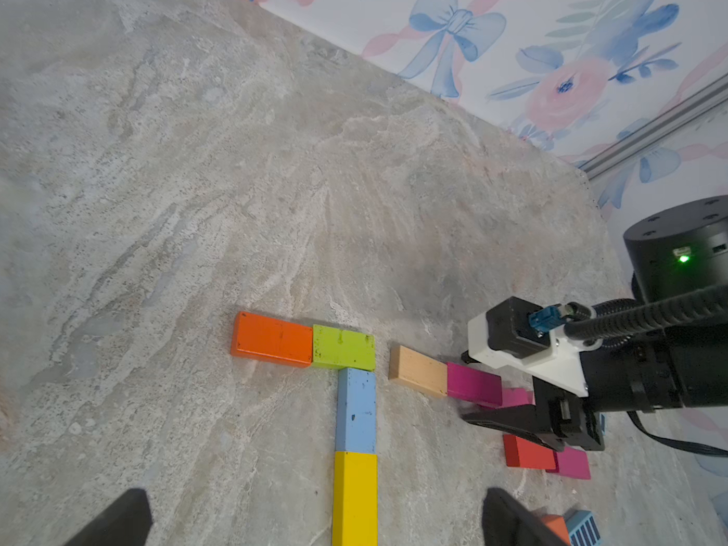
The green block at <343, 348> width? Tell me briefly. Answer: Side to side, the width of the green block at <343, 348> is about 3.0 cm.
Determine the physical width of the light blue block at <357, 383>. Tell me briefly. Answer: For the light blue block at <357, 383>, the width is 3.1 cm.
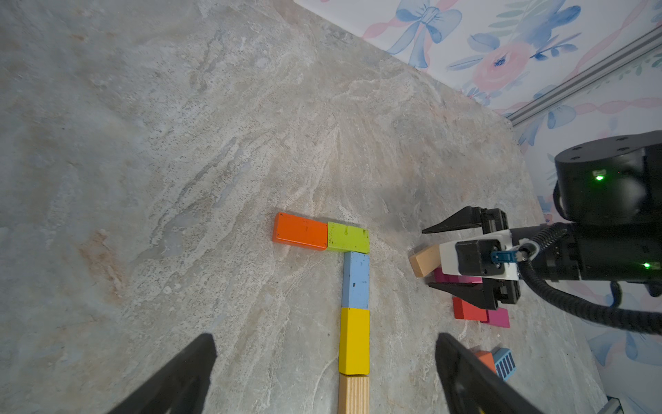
The yellow block at <355, 318> width? Tell me briefly. Answer: Side to side, the width of the yellow block at <355, 318> is about 3.3 cm.
